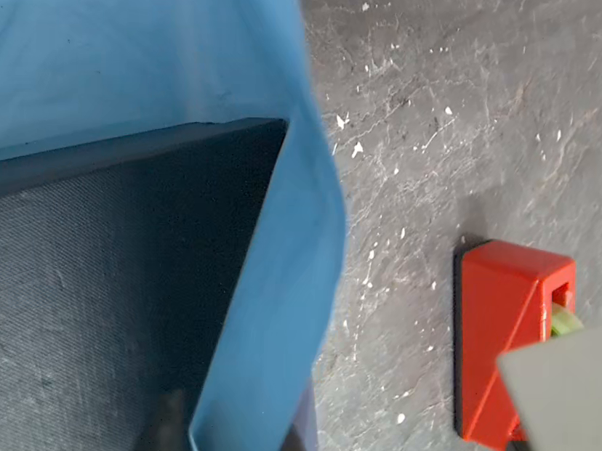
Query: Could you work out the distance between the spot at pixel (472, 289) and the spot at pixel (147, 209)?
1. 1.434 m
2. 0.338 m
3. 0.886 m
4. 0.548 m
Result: 2
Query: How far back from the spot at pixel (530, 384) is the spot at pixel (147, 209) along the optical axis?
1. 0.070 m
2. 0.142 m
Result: 1
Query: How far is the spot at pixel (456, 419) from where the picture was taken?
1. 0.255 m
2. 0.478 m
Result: 2
